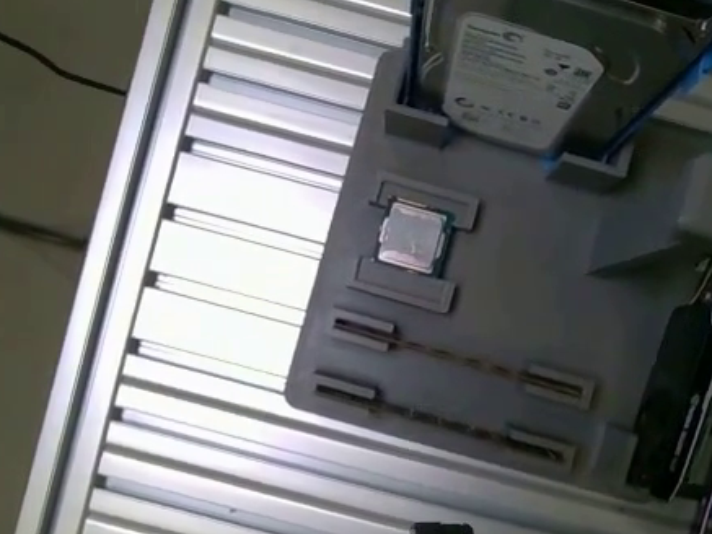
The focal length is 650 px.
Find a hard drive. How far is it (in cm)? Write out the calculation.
Location: (549, 57)
Edge pixels: (414, 44), (699, 58)
Apparent size = sqrt((699 - 414)^2 + (58 - 44)^2) = 285 px
Real size: about 11.3 cm
Distance from the camera = focal length * real size / apparent size = 650 * 11.3 / 285 = 25.8 cm
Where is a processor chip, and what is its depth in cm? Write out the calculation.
Location: (413, 240)
Edge pixels: (381, 228), (445, 246)
Apparent size = sqrt((445 - 381)^2 + (246 - 228)^2) = 66 px
Real size: about 3.6 cm
Distance from the camera = focal length * real size / apparent size = 650 * 3.6 / 66 = 35.5 cm
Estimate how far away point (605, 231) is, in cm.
34.7
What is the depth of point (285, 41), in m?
0.361
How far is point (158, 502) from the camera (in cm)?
36.5
